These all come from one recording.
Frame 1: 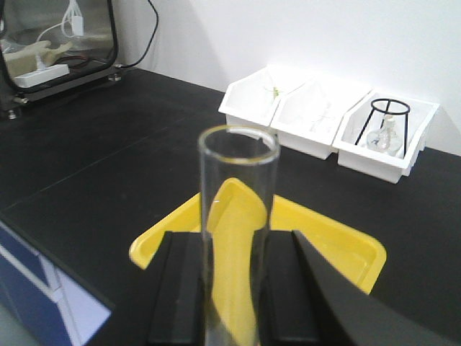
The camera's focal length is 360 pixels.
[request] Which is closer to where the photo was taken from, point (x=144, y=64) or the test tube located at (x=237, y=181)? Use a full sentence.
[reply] Comparing point (x=144, y=64) and the test tube located at (x=237, y=181), the smaller distance from the camera belongs to the test tube located at (x=237, y=181).
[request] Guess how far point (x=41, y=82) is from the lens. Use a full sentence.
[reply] The range from the camera to point (x=41, y=82) is 1060 mm.
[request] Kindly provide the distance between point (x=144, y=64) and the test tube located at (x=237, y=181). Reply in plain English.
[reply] Straight-line distance, point (x=144, y=64) to the test tube located at (x=237, y=181): 1387 mm.
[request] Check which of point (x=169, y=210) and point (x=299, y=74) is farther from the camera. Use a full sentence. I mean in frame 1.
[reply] Of point (x=169, y=210) and point (x=299, y=74), the one farther from the camera is point (x=299, y=74).
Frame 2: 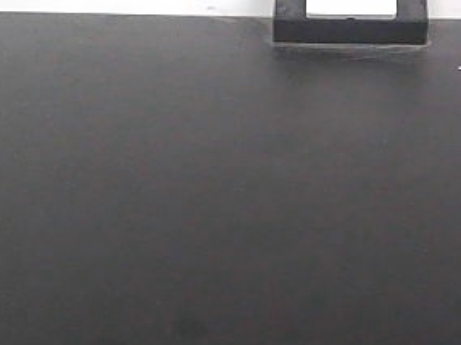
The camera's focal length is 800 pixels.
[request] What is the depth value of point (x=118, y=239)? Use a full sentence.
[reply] The camera sees point (x=118, y=239) at a depth of 460 mm.
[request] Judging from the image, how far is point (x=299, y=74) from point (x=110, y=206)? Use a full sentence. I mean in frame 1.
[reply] A string stretched from point (x=299, y=74) to point (x=110, y=206) would measure 631 mm.
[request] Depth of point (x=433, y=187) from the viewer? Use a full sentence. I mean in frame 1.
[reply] Point (x=433, y=187) sits 750 mm from the camera.
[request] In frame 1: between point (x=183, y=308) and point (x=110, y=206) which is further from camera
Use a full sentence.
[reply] Depth comparison of point (x=183, y=308) and point (x=110, y=206): the farther is point (x=110, y=206).
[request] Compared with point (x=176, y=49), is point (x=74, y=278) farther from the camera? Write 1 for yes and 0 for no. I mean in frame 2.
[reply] 0
